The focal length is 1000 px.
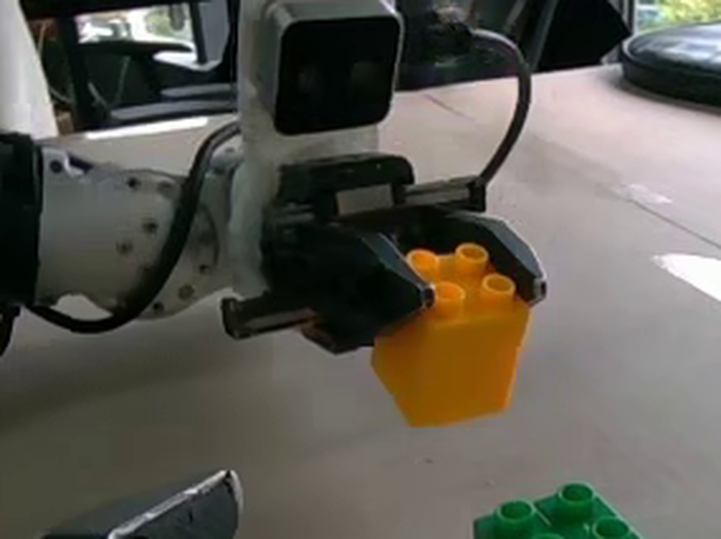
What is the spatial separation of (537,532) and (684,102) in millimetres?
605

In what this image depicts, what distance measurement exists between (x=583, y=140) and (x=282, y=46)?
0.407 metres

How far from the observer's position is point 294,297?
320 millimetres

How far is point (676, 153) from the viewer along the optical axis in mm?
633

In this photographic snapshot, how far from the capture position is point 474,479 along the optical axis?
312 mm

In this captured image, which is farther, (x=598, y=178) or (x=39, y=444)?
(x=598, y=178)

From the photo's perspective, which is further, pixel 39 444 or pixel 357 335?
pixel 39 444

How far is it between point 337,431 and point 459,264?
0.276 feet

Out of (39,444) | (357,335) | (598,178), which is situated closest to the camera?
(357,335)

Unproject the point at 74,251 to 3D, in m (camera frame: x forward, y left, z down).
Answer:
(0.380, 0.101, -0.005)

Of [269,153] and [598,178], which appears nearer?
[269,153]

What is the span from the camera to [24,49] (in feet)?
3.325

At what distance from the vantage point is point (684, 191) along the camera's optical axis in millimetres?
558

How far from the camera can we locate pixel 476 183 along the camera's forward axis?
0.352 metres

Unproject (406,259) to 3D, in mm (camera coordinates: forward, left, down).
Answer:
(305, -14, -3)

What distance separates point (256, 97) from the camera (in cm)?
32.8

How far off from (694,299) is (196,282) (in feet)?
0.681

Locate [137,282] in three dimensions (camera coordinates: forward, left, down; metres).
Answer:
(0.391, 0.082, 0.006)

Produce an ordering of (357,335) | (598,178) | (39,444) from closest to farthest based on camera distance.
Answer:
(357,335) < (39,444) < (598,178)

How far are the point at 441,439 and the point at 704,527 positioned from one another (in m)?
0.097

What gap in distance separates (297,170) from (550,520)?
150mm

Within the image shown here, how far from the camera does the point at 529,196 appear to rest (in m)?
0.577

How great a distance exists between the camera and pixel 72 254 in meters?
0.380
